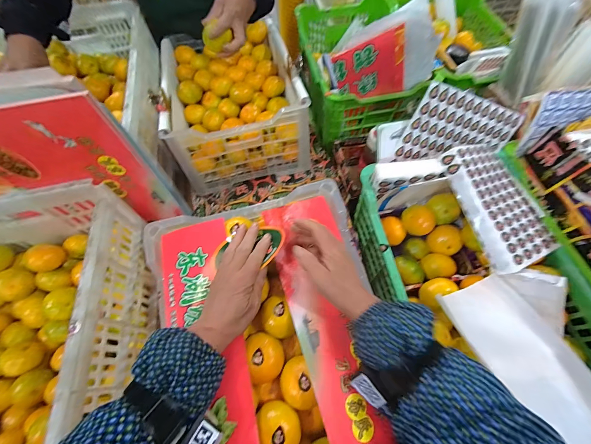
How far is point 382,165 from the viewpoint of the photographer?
0.493m

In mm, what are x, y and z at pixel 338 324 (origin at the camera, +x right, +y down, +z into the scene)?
(63, 150, 379)

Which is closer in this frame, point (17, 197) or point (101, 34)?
point (17, 197)

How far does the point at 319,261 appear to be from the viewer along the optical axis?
0.347 metres

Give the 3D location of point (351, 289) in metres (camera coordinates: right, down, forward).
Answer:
(0.073, 0.088, 0.335)

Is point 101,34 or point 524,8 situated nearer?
point 524,8

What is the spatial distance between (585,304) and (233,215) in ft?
2.029

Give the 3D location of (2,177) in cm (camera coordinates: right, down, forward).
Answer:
(-51.5, -7.8, 45.3)

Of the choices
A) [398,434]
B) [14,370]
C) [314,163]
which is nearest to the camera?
[398,434]

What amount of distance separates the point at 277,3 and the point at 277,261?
1762 millimetres

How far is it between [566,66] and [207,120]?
88.3 cm

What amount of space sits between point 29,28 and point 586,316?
4.409ft

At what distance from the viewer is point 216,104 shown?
0.779 metres

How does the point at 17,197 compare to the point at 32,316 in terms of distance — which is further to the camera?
the point at 32,316

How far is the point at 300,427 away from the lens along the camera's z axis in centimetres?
37.1

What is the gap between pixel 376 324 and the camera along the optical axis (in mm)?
307

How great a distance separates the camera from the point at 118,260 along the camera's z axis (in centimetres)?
48.8

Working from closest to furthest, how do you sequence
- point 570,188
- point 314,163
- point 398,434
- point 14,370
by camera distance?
point 398,434 < point 570,188 < point 14,370 < point 314,163

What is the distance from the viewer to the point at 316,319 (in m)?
0.381

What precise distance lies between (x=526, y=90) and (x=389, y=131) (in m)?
0.365

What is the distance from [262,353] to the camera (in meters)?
0.380

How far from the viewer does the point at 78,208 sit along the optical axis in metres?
0.528

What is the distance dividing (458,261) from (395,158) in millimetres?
271
